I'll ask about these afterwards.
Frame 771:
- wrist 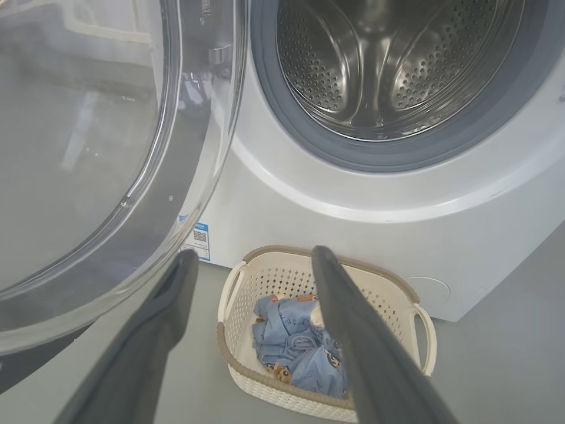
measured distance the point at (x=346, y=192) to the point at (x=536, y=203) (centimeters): 23.9
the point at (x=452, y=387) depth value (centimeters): 50.3
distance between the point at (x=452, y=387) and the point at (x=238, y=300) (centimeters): 38.9
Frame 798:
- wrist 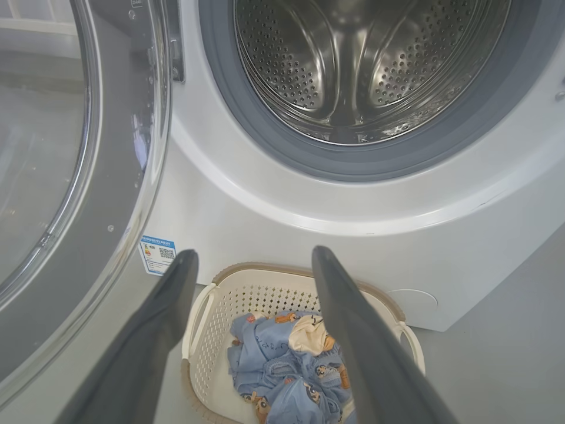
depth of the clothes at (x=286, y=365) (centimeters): 40.9
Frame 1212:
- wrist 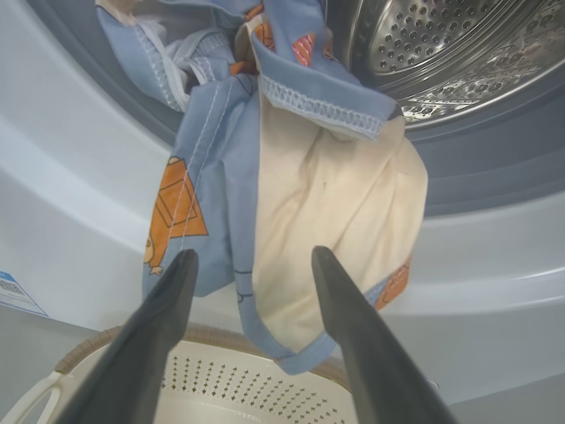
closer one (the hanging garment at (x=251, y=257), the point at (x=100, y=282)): hanging garment at (x=251, y=257)
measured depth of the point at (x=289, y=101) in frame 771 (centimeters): 38.8
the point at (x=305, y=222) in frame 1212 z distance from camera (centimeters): 11.9
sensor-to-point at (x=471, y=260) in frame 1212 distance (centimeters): 18.1
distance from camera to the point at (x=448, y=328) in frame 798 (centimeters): 57.5
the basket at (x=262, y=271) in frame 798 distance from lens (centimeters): 45.8
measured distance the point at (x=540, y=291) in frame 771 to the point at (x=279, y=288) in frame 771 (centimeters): 62.9
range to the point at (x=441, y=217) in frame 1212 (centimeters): 16.6
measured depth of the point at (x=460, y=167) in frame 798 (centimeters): 34.3
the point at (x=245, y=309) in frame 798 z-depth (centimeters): 50.2
